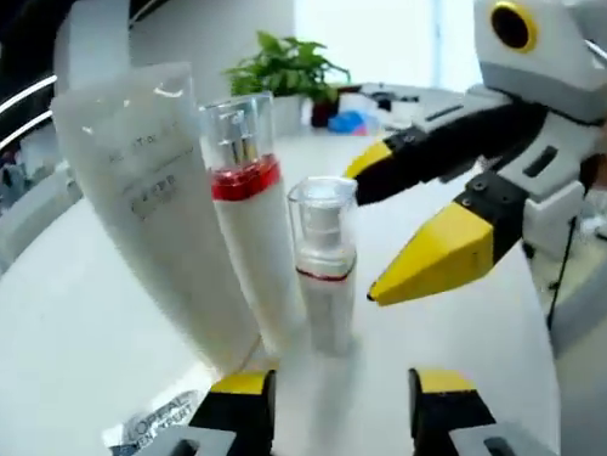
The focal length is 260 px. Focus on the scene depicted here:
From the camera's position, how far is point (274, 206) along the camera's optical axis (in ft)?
0.446

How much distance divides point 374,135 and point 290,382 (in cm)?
72.8

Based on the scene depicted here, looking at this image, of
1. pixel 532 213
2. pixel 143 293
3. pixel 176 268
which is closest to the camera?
pixel 532 213

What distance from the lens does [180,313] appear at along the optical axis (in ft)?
0.318

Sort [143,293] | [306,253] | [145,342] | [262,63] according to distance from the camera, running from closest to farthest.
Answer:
1. [306,253]
2. [145,342]
3. [143,293]
4. [262,63]

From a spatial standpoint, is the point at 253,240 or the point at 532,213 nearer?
the point at 532,213

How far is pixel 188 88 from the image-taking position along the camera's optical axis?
0.088 meters

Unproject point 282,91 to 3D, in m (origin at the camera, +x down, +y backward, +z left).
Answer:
(-0.413, -0.704, 0.073)

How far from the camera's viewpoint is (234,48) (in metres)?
1.943

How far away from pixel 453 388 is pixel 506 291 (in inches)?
7.51

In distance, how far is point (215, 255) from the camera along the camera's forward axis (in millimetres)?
114

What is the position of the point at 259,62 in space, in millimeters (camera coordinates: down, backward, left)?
(-548, -718, 160)

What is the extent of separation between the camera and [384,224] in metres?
0.312

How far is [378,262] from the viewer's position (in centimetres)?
25.3

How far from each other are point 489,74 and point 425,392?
6.56 inches

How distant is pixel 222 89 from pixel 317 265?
2.648 meters

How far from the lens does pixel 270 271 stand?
0.483ft

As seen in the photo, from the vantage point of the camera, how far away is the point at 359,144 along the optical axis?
648mm

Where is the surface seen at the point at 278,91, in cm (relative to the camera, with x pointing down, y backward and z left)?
(-41.2, -70.2, 8.4)

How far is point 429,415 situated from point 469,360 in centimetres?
12.5

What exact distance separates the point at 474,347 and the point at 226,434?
188 mm

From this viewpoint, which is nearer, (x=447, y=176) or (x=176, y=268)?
(x=176, y=268)

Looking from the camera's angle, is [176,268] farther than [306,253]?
No
